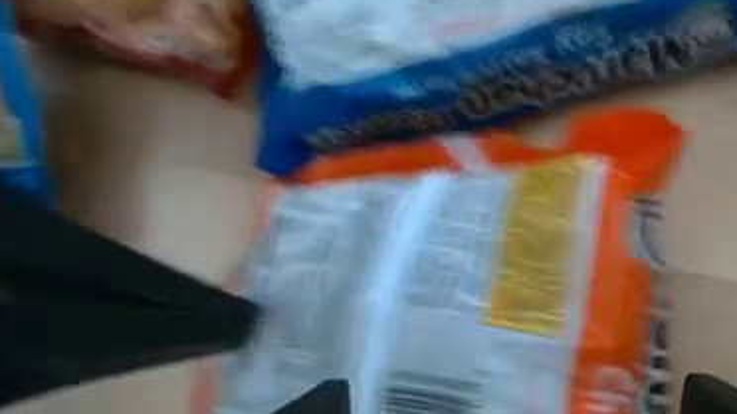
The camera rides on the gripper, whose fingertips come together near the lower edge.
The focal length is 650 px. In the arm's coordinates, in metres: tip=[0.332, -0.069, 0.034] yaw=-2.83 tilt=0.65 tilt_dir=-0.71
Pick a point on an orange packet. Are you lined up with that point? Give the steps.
Orange packet: at (460, 337)
Spot straight below the gripper: (576, 412)
Offset right in the picture ≈ -0.016 m
Offset up in the picture ≈ 0.015 m
Picture right, in the arm's axes = (cos(yaw), sin(yaw)) = (cos(-2.83), sin(-2.83)) = (-0.952, -0.307)
Picture up, in the arm's axes = (-sin(yaw), cos(yaw)) = (0.307, -0.952)
Move = offset right × picture right + offset up × picture up = -0.016 × (-0.952, -0.307) + 0.015 × (0.307, -0.952) = (0.020, -0.009) m
New position = tip + move = (0.332, -0.069) + (0.020, -0.009) = (0.352, -0.078) m
Length of the move = √(0.020² + (-0.009)²) = 0.022 m
Lined up (within 0.02 m)? 0.022 ≥ 0.02, so no
